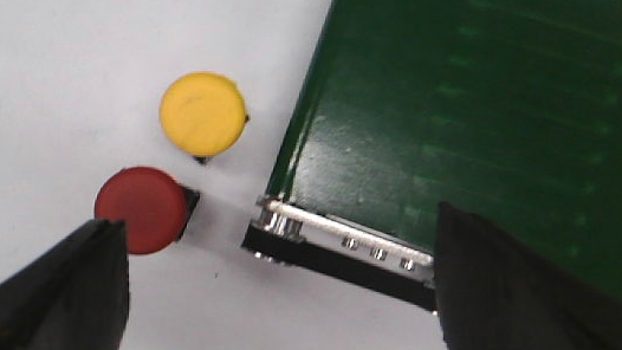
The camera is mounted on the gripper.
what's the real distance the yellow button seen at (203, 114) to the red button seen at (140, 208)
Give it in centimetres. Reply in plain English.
Taking depth into account, the yellow button seen at (203, 114) and the red button seen at (140, 208) are 4.9 centimetres apart.

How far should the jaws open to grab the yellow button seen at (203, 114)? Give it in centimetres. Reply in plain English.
The estimated width of the yellow button seen at (203, 114) is 3.8 centimetres.

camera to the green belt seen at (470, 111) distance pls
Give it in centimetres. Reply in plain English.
The z-distance from the camera to the green belt seen at (470, 111) is 27.1 centimetres.

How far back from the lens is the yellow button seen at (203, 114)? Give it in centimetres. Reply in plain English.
The yellow button seen at (203, 114) appears at a camera distance of 25.7 centimetres.

